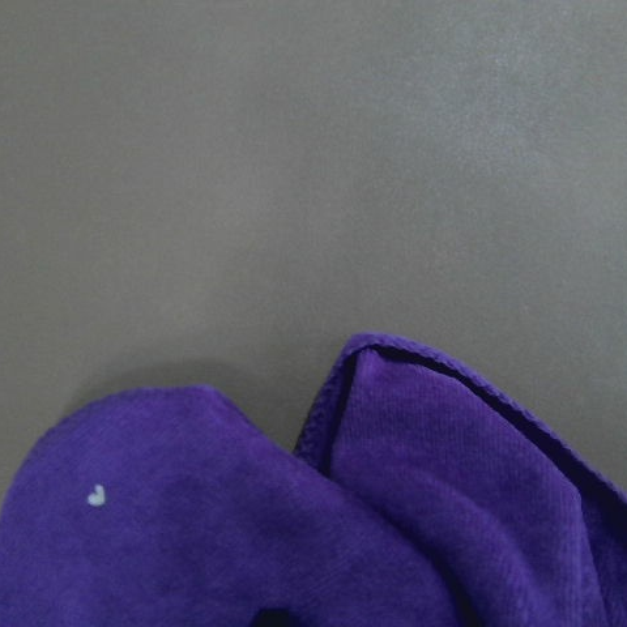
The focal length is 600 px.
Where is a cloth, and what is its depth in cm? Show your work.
Position in the image: (425, 503)
Edges: (13, 480), (608, 480)
Size in pixels = 608 - 13 = 595 px
Actual size ≈ 17.2 cm
Depth = focal length × actual size / size in pixels = 600 × 17.2 / 595 = 17.3 cm
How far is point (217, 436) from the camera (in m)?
0.167
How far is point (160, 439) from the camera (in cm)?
16.7
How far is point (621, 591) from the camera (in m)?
0.179
